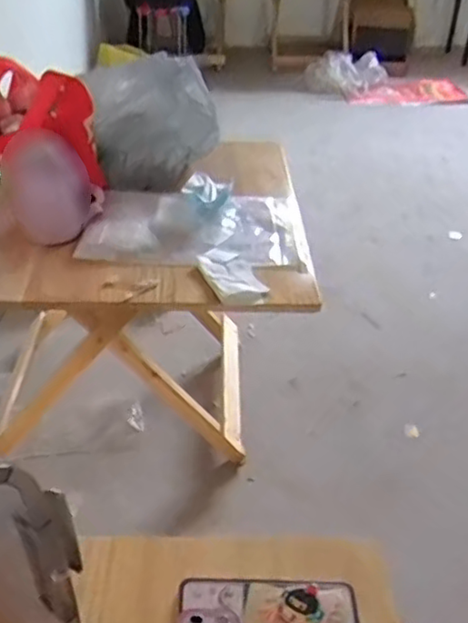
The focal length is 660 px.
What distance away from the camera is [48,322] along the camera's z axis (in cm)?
166.3

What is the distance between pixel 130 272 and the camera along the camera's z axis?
1.123 m

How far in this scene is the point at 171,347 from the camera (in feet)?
6.418

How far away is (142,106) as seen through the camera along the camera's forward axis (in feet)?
4.624

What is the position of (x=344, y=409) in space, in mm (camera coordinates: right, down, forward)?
(312, 277, 1853)

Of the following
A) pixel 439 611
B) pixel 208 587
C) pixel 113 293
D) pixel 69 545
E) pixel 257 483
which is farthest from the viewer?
pixel 257 483

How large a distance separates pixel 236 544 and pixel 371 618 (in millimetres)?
145

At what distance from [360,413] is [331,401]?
0.304 ft

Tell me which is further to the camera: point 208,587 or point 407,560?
point 407,560

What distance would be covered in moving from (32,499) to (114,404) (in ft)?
3.845

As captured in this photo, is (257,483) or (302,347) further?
(302,347)

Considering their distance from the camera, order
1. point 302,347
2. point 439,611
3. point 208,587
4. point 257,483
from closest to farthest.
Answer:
point 208,587 < point 439,611 < point 257,483 < point 302,347

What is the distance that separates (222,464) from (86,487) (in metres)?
0.323

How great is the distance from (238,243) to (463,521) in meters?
0.755

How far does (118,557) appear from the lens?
625 millimetres

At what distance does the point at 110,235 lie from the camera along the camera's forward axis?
3.881 ft

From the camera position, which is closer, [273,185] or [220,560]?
[220,560]

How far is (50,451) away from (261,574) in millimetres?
993

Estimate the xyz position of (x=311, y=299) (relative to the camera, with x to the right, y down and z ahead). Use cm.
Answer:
(12.6, -1.9, 109.1)

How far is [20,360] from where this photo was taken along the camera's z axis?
173.1 centimetres

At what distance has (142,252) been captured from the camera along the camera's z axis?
120.1 cm

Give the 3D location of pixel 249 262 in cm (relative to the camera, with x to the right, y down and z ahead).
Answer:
(2.7, -8.6, 118.6)

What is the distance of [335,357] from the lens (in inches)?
71.75
